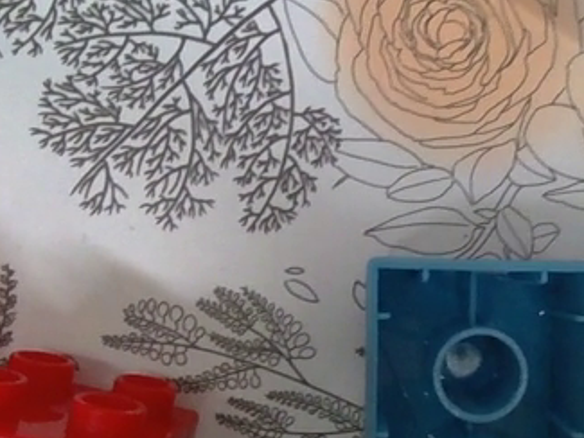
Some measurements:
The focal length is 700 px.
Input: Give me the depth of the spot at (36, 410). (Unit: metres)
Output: 0.108 metres
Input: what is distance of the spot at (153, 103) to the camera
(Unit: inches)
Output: 4.8 inches
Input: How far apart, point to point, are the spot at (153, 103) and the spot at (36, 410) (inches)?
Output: 2.0 inches
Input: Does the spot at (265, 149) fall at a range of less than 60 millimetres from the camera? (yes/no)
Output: no
